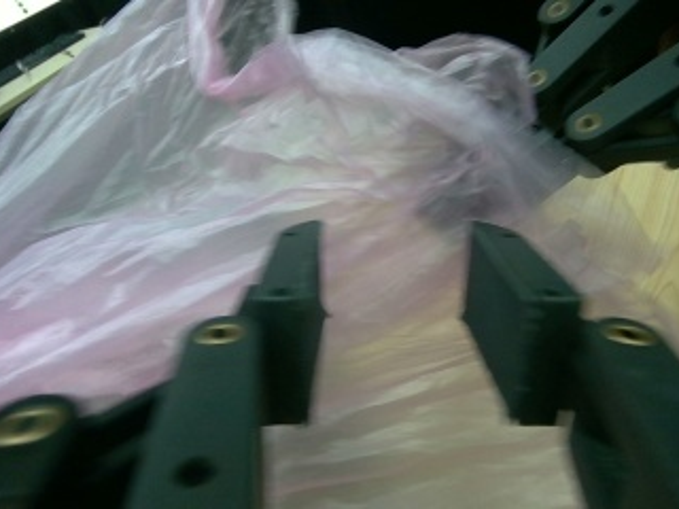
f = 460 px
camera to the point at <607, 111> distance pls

It's 113 millimetres away.

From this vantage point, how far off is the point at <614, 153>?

Roughly 117 millimetres.

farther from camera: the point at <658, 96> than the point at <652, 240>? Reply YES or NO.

NO.

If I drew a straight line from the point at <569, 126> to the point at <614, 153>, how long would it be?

Around 14 millimetres, point to point.

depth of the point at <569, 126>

Depth: 118 millimetres.

